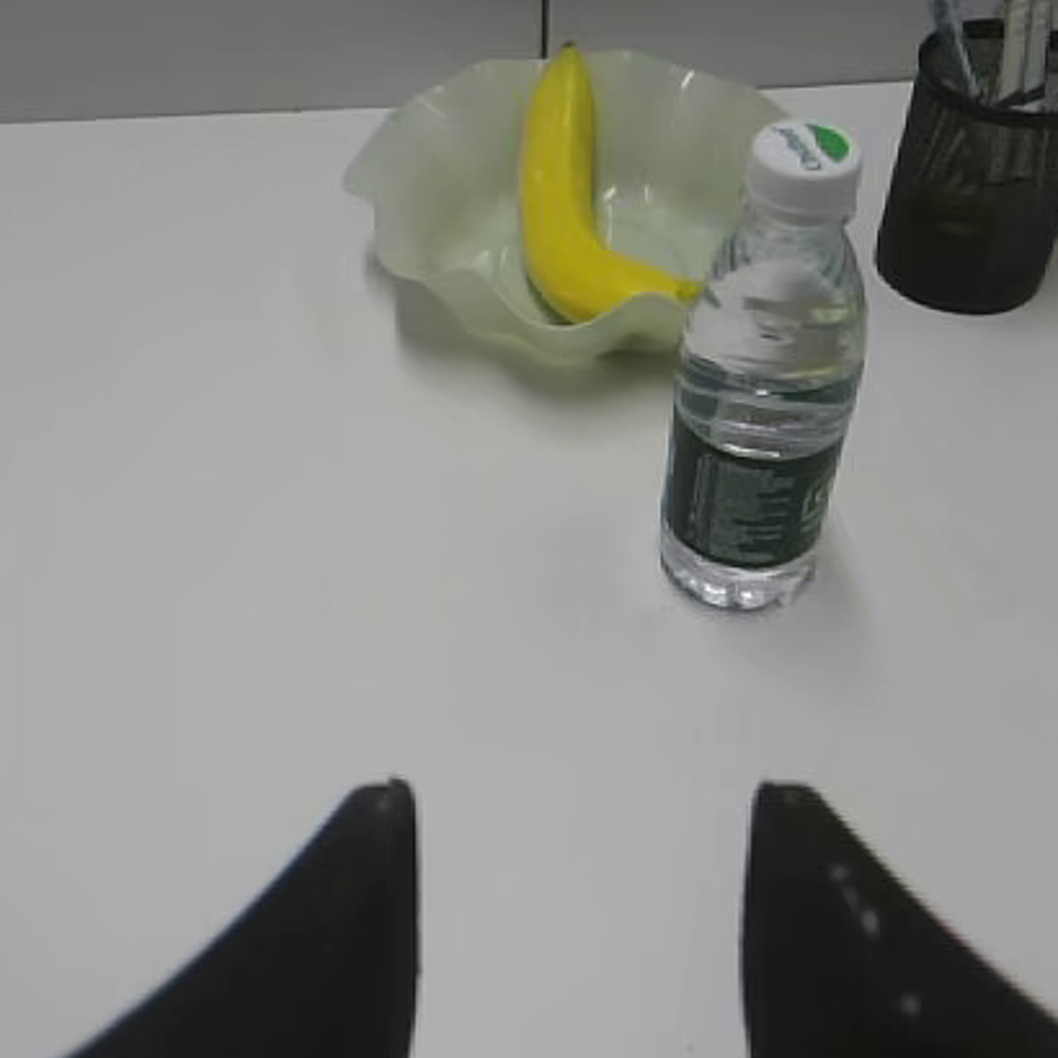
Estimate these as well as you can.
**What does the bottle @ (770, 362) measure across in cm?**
5.5

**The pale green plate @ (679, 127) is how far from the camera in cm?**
62.0

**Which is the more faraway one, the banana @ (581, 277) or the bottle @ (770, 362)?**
banana

